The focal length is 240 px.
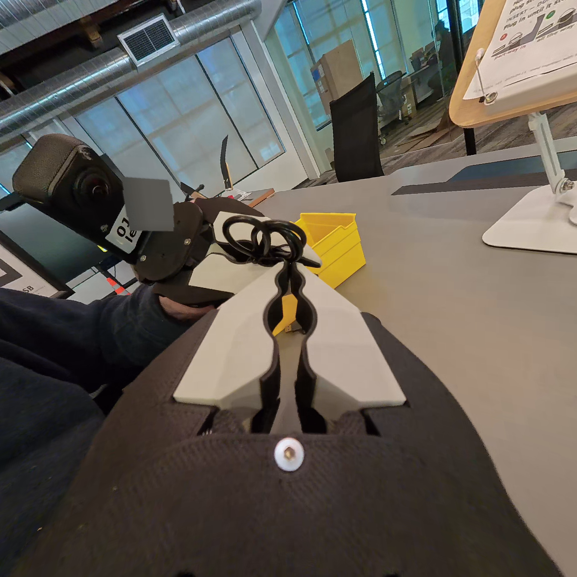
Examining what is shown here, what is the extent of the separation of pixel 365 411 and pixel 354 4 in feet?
23.38

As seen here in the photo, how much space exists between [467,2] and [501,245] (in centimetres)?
628.6

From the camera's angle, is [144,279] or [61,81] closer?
[144,279]

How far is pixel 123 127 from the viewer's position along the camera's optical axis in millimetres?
3980

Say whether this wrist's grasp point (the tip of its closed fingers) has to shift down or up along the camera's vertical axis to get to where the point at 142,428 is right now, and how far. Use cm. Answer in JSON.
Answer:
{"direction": "down", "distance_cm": 4.8}

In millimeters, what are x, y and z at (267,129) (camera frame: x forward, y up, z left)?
(4906, 3225, 423)

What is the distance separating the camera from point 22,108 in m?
3.02

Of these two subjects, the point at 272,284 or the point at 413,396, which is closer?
the point at 413,396

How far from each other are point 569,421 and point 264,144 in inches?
225.06

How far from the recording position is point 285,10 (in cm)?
429.0

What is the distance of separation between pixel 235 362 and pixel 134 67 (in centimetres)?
498.1

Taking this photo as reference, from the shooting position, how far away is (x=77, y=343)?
326 millimetres

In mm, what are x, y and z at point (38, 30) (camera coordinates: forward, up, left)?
(2163, 2305, 2238)

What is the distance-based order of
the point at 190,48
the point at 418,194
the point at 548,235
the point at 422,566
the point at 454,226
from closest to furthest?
the point at 422,566
the point at 548,235
the point at 454,226
the point at 418,194
the point at 190,48

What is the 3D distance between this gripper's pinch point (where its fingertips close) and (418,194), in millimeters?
592

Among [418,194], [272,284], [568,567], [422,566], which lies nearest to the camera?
[422,566]

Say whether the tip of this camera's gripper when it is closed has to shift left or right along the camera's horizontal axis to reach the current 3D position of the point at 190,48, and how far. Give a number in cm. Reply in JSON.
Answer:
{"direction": "left", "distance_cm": 159.0}

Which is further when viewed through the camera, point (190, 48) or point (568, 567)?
point (190, 48)

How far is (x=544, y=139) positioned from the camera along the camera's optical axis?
0.30 m

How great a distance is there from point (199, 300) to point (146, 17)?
533.6cm

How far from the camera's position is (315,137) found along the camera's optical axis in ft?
16.36

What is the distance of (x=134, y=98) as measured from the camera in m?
3.94

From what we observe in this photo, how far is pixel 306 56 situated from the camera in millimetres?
4614

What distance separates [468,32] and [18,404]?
6441mm

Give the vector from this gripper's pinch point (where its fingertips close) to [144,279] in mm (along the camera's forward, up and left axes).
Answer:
(40, -7, 115)

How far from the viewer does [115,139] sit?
3972mm

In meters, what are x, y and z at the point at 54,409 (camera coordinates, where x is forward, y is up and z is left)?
(0.243, -0.122, 0.235)
